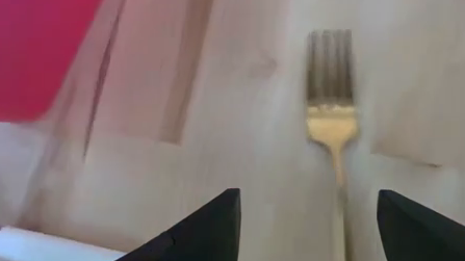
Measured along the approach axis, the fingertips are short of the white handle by 0.9 in.
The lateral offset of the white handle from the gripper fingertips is 4.4 in to the left.
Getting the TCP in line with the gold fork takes 0.6 in to the right and 0.7 in up.
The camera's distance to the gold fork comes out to 6.3 in.
